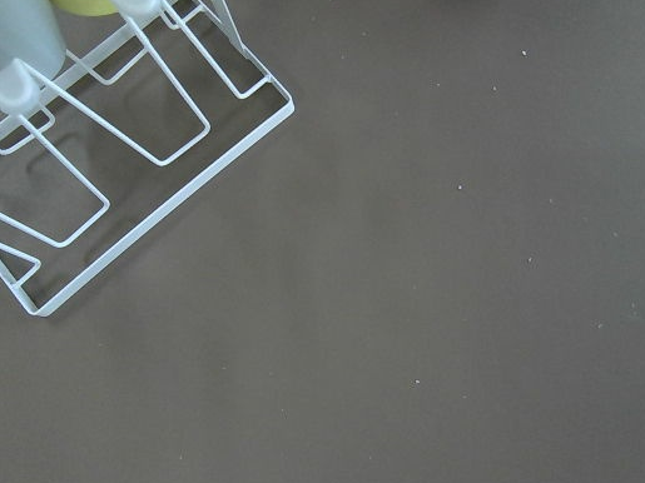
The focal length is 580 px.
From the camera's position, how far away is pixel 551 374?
36.0 cm

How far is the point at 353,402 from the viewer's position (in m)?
0.367

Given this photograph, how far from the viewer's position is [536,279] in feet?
1.229

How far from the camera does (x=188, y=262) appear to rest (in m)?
0.397

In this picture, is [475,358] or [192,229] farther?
[192,229]

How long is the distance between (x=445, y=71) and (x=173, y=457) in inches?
12.50

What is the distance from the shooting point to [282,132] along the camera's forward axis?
0.413 meters

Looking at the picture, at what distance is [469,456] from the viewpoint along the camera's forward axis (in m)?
0.354

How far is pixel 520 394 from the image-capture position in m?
0.359

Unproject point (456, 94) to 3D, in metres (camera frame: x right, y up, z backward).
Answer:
(0.094, 0.103, -0.409)

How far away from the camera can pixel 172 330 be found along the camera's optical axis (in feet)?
1.271

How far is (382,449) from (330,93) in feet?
0.802

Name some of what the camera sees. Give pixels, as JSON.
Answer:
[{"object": "white wire rack", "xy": [127, 137]}]

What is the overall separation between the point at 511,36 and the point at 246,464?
1.128ft

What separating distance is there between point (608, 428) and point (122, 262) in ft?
1.088

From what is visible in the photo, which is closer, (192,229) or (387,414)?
(387,414)

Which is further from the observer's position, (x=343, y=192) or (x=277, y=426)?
(x=343, y=192)

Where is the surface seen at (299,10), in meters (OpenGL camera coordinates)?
(-0.017, 0.171, -0.434)
